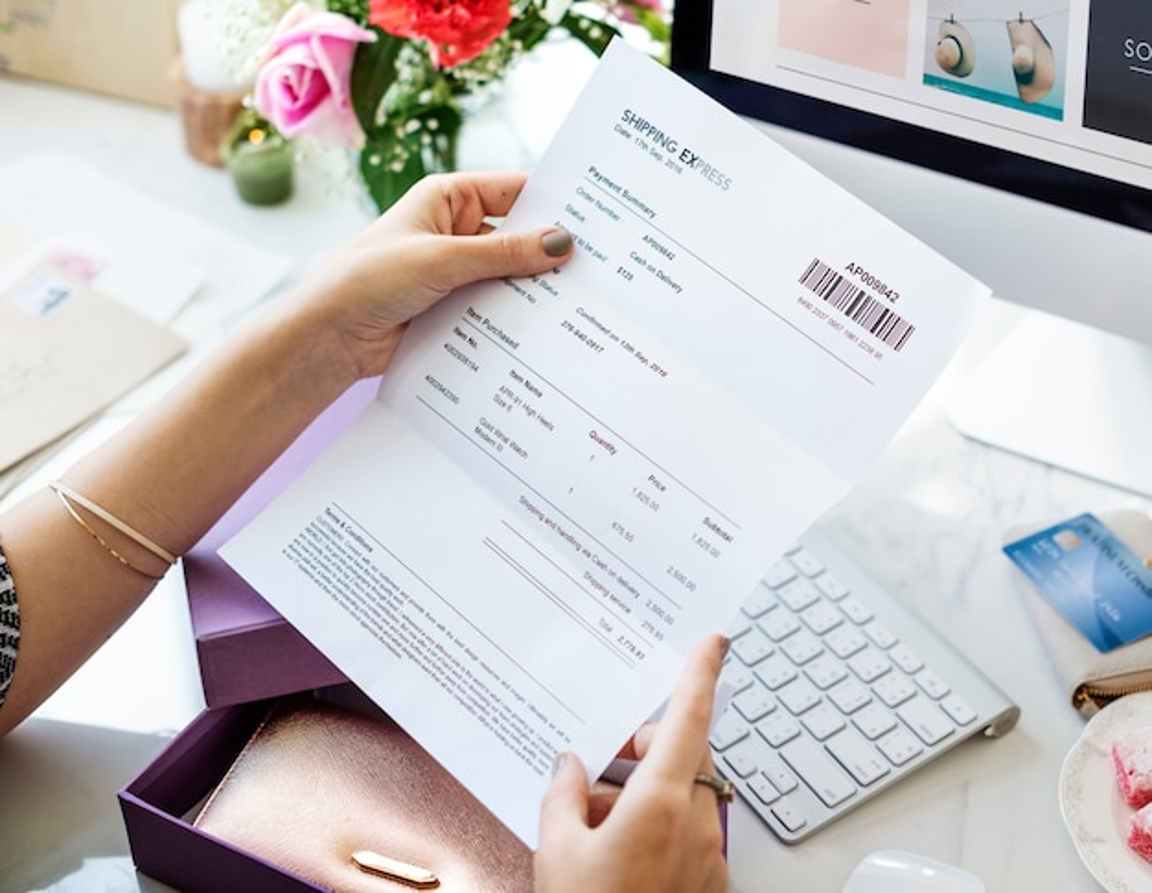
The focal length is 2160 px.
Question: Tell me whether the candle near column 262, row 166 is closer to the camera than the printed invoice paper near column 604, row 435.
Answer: No

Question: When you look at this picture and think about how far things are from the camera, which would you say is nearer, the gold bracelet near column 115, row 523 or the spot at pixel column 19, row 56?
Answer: The gold bracelet near column 115, row 523

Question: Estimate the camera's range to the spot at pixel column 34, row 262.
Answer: 126.5 centimetres

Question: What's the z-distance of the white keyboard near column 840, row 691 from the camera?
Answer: 100.5 centimetres

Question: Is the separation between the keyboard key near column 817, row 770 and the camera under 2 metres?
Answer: Yes

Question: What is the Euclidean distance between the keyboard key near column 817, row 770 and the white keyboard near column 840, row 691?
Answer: 4.5 centimetres

